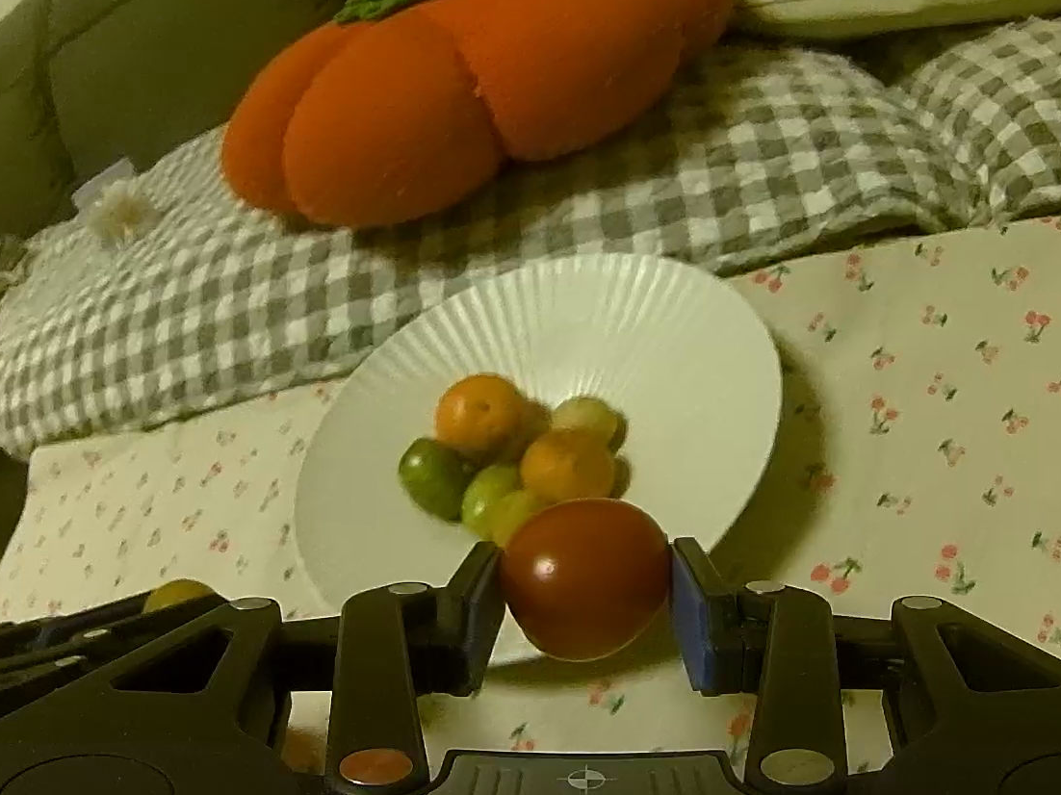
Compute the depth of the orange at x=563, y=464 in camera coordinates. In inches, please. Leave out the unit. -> 10.7
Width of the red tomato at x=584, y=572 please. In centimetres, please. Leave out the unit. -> 3.2
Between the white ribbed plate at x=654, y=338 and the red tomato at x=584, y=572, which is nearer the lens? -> red tomato
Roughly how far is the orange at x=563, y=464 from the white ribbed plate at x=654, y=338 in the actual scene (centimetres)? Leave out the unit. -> 8.0
